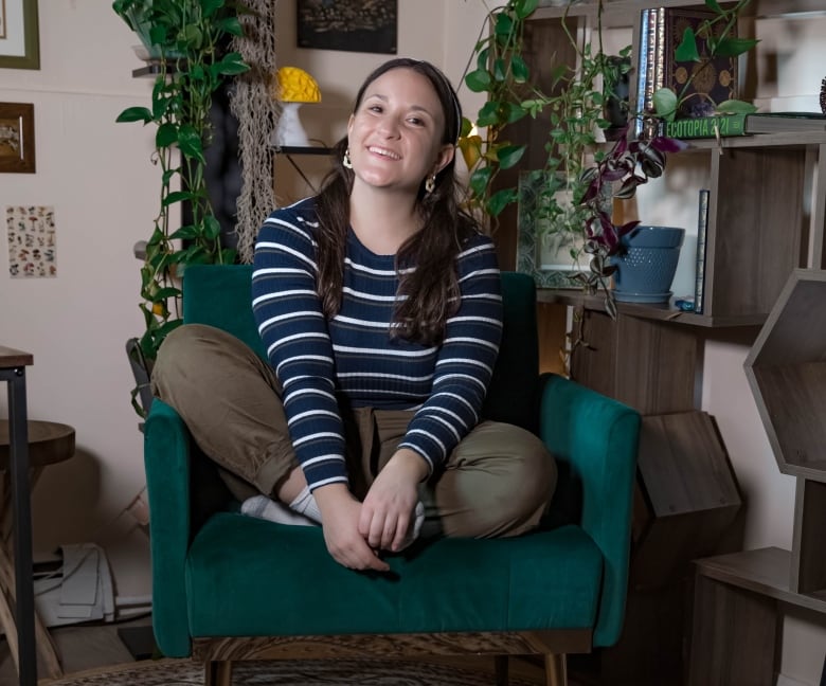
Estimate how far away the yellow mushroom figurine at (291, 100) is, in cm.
266.2
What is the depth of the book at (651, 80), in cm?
219.3
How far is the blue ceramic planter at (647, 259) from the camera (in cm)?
224.4
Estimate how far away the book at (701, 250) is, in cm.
212.7
